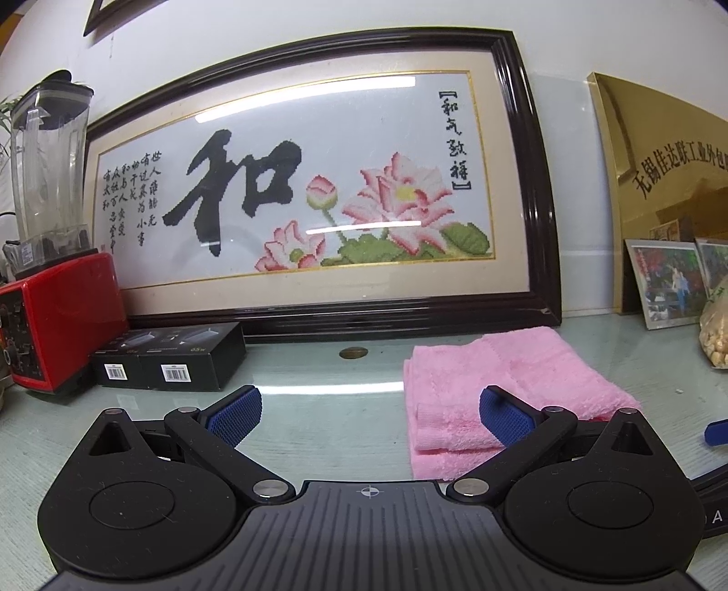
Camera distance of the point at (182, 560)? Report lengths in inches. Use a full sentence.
The depth of the point at (182, 560) is 1.4 inches.
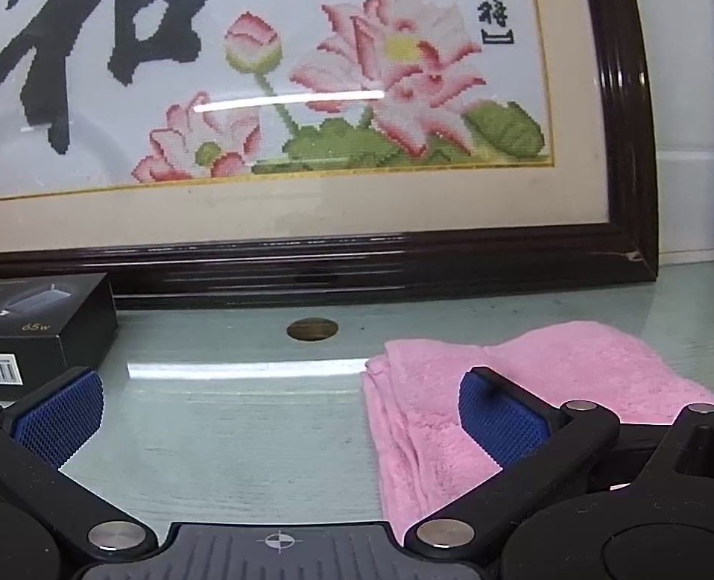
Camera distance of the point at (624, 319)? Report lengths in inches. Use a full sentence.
The depth of the point at (624, 319) is 14.6 inches.
